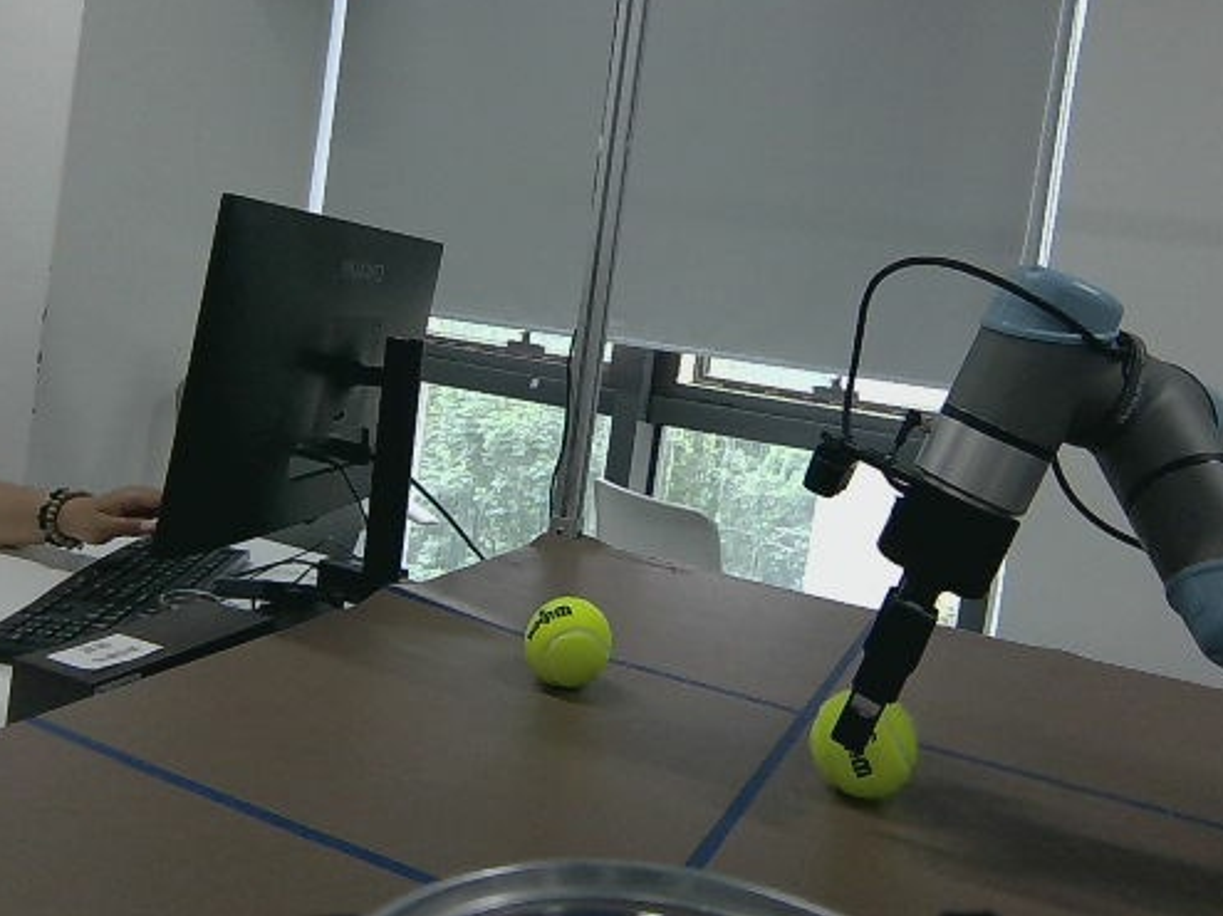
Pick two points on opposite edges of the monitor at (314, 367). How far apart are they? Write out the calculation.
Physical size ≈ 31.6 cm
Edges: (282, 531), (344, 220)
Size in pixels = √((344 - 282)² + (531 - 220)²) = 317 px
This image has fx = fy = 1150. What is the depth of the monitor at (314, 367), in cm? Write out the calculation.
Depth = focal length · physical size / size in pixels = 1150 · 31.6 / 317 = 114.6 cm
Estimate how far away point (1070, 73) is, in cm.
227.7
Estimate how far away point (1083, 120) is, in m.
2.246
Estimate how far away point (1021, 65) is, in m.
2.316
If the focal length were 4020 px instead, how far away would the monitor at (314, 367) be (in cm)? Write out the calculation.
Depth = focal length · physical size / size in pixels = 4020 · 31.6 / 317 = 400.7 cm
